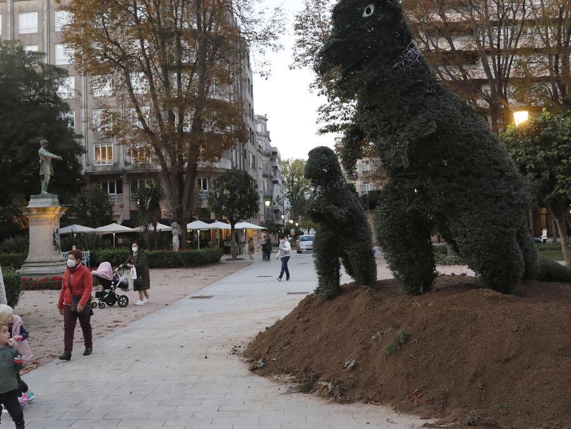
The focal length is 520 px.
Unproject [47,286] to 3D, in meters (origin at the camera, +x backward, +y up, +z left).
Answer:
(-18.45, -2.54, 8.45)

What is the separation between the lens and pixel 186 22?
1081 inches

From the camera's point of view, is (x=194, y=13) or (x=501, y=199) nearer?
(x=501, y=199)

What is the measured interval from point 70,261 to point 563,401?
6415 mm

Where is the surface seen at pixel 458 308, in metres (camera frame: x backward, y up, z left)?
(-5.53, -0.98, -1.81)

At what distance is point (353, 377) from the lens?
5460 mm

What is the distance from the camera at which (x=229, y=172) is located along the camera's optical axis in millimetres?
40361

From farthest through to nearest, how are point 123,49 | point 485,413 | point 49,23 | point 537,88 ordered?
1. point 49,23
2. point 123,49
3. point 537,88
4. point 485,413

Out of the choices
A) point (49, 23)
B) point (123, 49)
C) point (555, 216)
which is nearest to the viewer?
point (555, 216)

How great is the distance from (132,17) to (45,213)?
11601 millimetres

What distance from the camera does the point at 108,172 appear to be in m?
46.0

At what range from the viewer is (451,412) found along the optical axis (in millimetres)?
4548

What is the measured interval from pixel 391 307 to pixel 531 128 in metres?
8.77

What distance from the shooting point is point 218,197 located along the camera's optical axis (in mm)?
39783

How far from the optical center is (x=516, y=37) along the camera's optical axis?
22492 mm

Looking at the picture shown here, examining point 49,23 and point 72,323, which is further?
point 49,23

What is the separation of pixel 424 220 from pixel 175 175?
2323cm

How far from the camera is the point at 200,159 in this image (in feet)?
93.5

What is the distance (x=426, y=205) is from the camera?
21.0ft

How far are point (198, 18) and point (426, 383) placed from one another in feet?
83.0

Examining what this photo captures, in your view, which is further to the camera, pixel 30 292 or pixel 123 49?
pixel 123 49

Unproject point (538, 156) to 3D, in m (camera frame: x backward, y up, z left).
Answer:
(-12.69, 1.40, -6.07)

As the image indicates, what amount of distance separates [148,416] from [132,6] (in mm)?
25160
